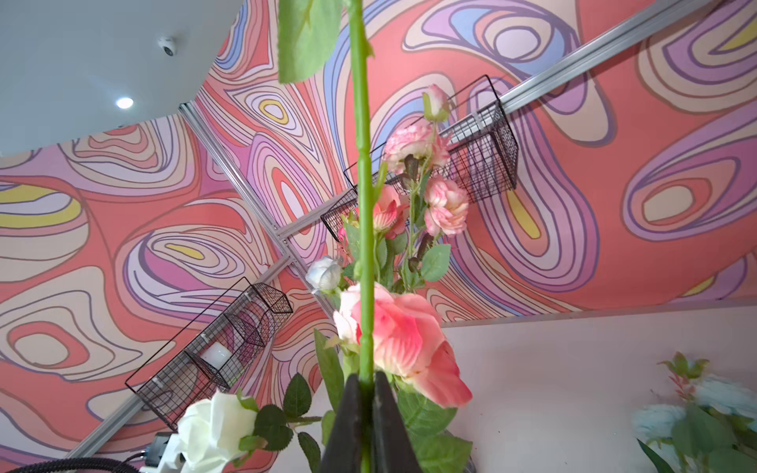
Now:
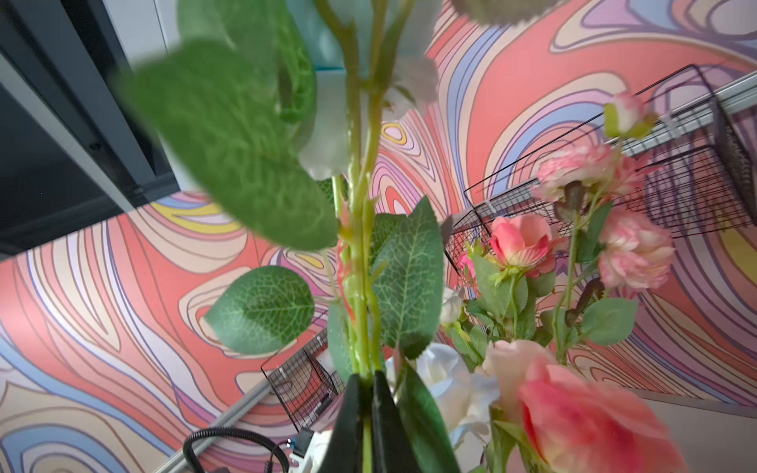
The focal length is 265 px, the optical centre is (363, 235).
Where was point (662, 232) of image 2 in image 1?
[461, 192]
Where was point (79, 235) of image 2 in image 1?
out of view
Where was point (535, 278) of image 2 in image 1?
[392, 239]
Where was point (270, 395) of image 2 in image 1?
[142, 412]
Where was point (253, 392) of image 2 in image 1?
[117, 414]
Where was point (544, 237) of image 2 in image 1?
[393, 201]
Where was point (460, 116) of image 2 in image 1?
[336, 99]
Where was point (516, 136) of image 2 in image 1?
[383, 122]
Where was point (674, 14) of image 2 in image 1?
[476, 35]
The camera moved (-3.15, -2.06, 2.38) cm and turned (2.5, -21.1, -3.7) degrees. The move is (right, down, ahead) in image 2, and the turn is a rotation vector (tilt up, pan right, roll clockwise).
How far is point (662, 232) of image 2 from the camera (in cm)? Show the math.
In image 1: (461, 192)
Lens distortion: small
With the camera's turn undone = (461, 192) rotated by (-2.5, 21.1, 3.7) degrees = (598, 206)
Disparity in x = 598 - 662 = -64 px
Pixels from centre = 598 - 363 = 235 px
Depth = (focal length * move right - pixels from centre * move ahead) / disparity = (265 * (-3.15) - 235 * 2.38) / (-64) = (-834.75 - 559.3) / (-64) = -1394.05 / (-64) = 21.8 cm
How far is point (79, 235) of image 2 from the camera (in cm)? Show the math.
In image 1: out of view, so can't triangulate
Estimated depth ~ 64.9 cm
